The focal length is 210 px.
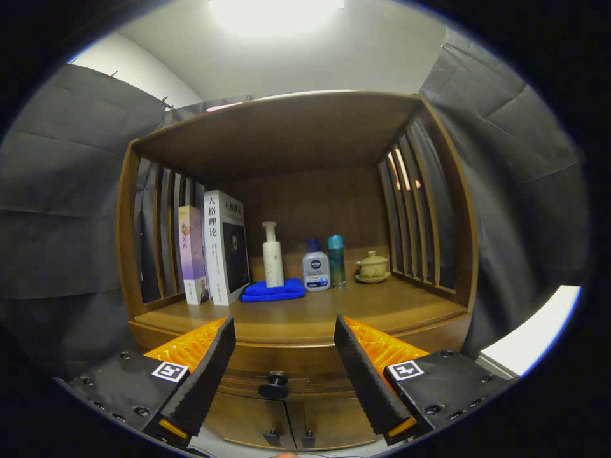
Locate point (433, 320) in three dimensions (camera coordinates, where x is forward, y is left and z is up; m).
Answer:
(0.224, -0.183, -0.142)

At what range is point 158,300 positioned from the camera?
33.2 cm

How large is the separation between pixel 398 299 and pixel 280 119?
43.5 cm

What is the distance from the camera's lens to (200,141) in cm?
35.0

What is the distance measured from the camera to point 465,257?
0.23 metres

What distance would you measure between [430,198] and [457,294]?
0.641 ft

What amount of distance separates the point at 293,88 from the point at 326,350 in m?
3.02

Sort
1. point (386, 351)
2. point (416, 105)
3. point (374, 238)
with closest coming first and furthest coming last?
1. point (386, 351)
2. point (416, 105)
3. point (374, 238)

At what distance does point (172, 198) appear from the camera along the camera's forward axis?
0.42m

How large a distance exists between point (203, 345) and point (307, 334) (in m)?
0.18

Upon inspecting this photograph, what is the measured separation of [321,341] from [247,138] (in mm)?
431

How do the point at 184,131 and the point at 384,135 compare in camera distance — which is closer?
the point at 184,131

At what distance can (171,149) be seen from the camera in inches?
13.67

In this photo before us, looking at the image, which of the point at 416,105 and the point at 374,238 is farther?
the point at 374,238

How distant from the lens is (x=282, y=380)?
20.2 centimetres

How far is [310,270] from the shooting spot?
1.544 feet

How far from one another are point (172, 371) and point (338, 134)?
48.3 cm

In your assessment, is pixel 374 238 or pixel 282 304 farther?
pixel 374 238

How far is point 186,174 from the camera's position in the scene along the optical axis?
491 mm

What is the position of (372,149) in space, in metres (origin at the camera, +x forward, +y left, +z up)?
(0.486, -0.177, 0.237)

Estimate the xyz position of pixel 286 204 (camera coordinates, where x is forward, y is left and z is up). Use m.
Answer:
(0.609, 0.054, 0.083)

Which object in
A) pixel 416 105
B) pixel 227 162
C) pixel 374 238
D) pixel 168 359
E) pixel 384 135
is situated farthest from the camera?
pixel 374 238

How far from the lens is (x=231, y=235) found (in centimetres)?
45.5
